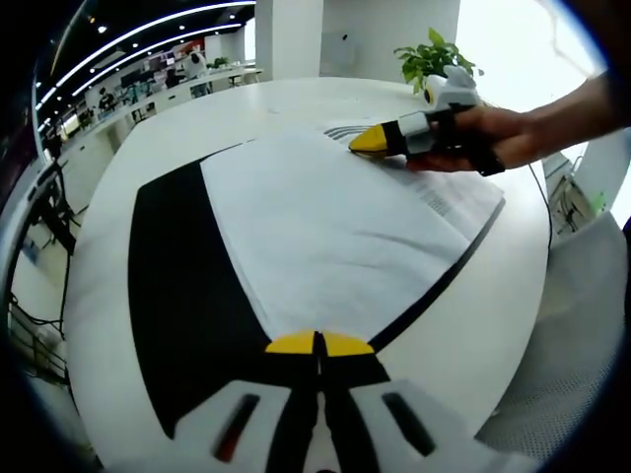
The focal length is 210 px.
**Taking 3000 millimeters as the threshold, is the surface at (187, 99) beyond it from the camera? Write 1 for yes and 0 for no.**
0

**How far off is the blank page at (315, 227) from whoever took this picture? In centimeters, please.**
Depth: 17.5 centimeters.

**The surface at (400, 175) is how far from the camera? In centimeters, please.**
22.7 centimeters from the camera.

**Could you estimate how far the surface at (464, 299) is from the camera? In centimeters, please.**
Depth: 13.7 centimeters.

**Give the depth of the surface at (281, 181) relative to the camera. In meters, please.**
It's about 0.216 meters away.

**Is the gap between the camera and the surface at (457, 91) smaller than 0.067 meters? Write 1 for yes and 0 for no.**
0

